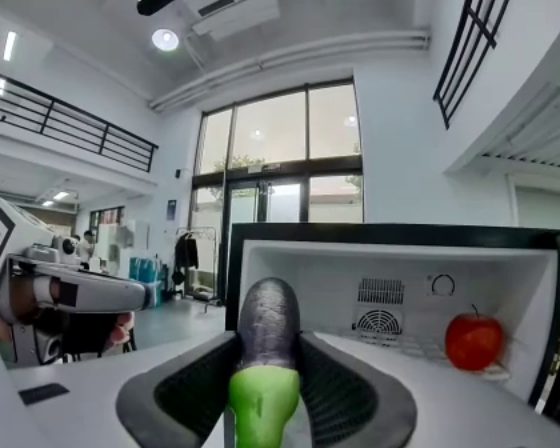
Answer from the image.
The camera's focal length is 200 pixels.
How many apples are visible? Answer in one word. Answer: One
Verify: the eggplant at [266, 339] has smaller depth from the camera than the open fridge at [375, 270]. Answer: Yes
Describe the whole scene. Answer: A gripper with black fingers holds a dark purple eggplant with a green end in front of an open, white-lined compartment that has a red fruit inside. Behind it is a bright, high-ceilinged room with tall windows, glass doors, a clothes rack and black railings on the upper level. Part of a white and grey robot is visible on the left.
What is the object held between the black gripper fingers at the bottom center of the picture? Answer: An eggplant
